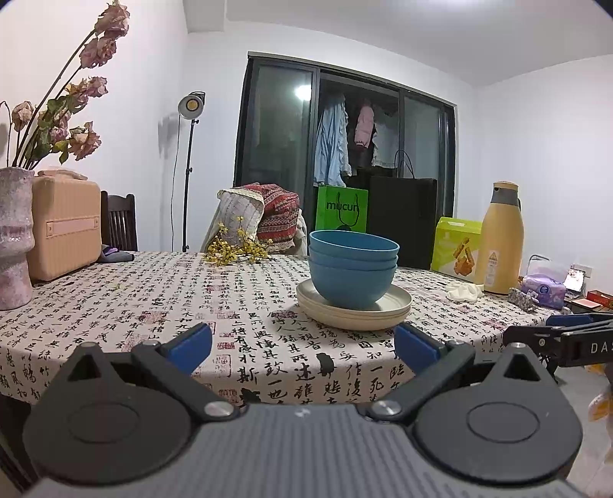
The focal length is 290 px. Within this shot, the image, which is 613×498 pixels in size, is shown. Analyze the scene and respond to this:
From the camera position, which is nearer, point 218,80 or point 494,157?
point 218,80

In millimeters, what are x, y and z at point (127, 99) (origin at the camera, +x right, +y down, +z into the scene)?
(-921, -809, 1118)

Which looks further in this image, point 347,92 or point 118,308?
point 347,92

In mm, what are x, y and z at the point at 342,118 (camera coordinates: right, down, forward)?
(446, -1594, 3067)

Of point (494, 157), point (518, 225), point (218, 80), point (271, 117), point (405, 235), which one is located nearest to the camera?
point (518, 225)

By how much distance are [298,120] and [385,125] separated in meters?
1.448

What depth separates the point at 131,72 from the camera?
107.5cm

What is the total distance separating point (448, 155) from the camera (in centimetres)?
293.1

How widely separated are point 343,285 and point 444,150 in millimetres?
3228

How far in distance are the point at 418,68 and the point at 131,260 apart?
339.4 cm

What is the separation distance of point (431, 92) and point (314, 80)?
1403mm

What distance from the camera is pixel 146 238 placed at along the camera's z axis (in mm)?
1803

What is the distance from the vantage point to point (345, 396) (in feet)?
1.086

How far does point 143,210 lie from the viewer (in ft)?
5.563

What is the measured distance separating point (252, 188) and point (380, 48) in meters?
2.372

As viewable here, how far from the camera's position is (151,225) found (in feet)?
6.289

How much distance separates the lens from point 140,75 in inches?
47.31

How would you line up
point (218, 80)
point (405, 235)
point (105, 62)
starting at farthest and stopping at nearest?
point (218, 80)
point (405, 235)
point (105, 62)

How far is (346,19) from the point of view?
2114 mm

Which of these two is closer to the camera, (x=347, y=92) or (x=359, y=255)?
(x=359, y=255)

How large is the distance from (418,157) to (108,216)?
2923 millimetres

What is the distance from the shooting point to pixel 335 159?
3.116m

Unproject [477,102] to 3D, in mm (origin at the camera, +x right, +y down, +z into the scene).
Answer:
(2275, -2001, 2860)
